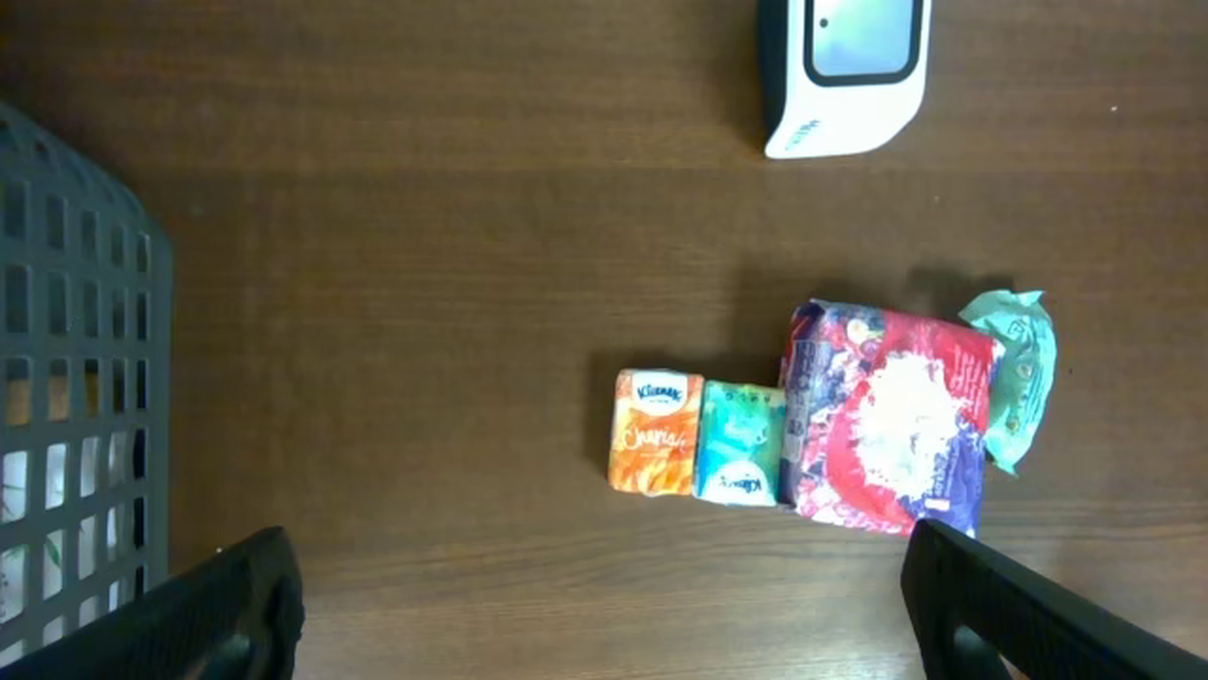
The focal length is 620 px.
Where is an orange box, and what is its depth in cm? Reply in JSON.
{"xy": [655, 416], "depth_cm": 38.1}
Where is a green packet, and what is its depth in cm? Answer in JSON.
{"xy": [1008, 314], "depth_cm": 38.9}
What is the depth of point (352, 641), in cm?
37.9
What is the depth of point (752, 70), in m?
0.427
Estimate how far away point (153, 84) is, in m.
0.382
